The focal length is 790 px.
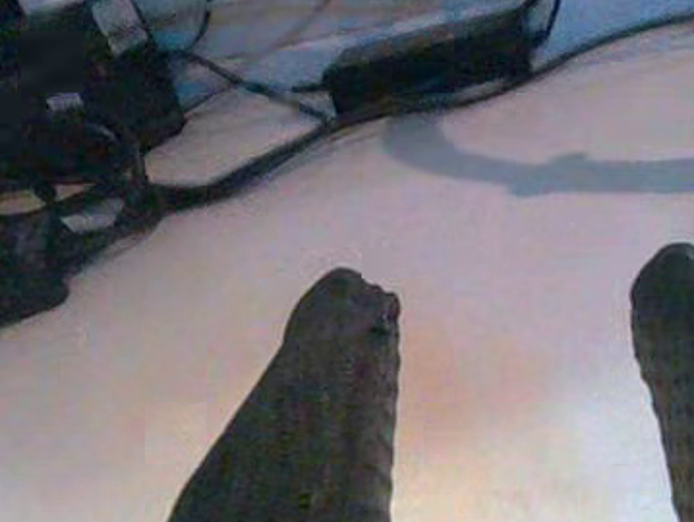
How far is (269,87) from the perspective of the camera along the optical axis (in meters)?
0.561

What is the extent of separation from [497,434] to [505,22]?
32.2cm

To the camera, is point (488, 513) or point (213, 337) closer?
point (488, 513)

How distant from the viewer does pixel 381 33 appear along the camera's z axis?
0.524m

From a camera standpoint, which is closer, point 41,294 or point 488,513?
point 488,513

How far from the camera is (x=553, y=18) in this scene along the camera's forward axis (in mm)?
457

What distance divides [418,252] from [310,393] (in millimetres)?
241

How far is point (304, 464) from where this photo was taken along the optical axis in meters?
0.067

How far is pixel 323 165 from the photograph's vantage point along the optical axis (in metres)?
0.436

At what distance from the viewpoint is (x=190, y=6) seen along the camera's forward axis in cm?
56.7

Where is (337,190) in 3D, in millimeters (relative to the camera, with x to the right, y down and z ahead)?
(-4, -35, 398)

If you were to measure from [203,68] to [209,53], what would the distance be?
0.040ft

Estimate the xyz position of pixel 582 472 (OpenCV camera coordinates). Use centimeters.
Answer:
(5.7, 5.2, 18.2)

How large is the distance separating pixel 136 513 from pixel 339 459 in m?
0.185

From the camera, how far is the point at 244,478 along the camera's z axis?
0.067 metres

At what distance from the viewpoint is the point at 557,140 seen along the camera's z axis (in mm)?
365

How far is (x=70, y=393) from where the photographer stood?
310mm

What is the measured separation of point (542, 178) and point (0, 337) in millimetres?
255

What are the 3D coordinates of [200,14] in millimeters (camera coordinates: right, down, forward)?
(-103, -175, 566)

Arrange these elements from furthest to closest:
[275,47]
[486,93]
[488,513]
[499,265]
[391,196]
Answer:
[275,47]
[486,93]
[391,196]
[499,265]
[488,513]

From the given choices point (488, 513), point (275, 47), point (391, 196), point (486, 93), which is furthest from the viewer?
point (275, 47)

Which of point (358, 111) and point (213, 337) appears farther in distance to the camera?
point (358, 111)

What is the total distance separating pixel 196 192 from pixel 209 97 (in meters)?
0.170
